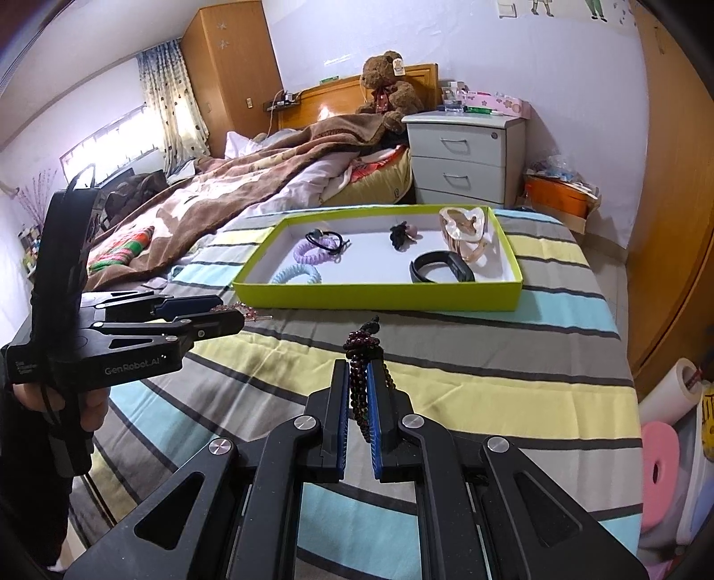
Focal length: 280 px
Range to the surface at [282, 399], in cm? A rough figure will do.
20
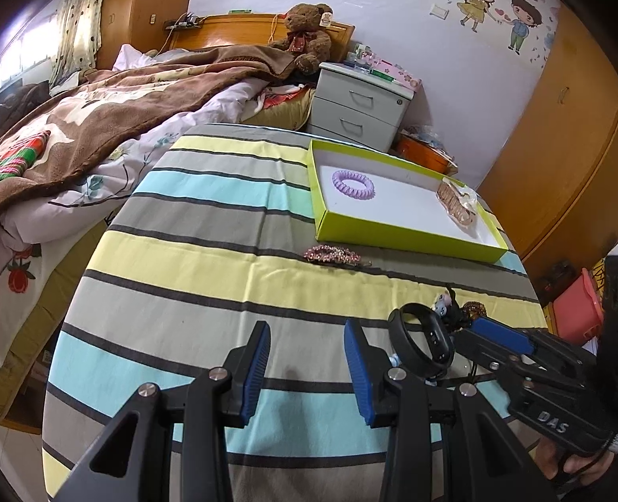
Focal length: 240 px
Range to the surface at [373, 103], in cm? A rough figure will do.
86
